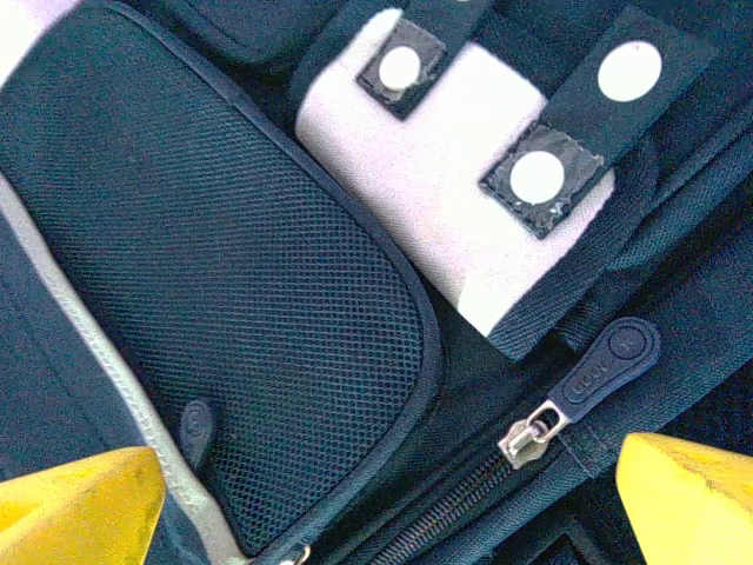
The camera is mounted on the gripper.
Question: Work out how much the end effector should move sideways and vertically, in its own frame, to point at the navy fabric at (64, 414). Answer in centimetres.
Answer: 12.2 cm to the left, then 4.6 cm down.

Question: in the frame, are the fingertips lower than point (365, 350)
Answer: Yes.

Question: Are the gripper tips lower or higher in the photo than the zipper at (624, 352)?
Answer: Lower.

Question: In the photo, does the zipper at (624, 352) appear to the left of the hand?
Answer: No.

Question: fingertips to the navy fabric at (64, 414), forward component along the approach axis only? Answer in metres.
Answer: 0.067 m.

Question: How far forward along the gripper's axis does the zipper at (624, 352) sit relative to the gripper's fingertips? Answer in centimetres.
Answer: 2.4 cm.

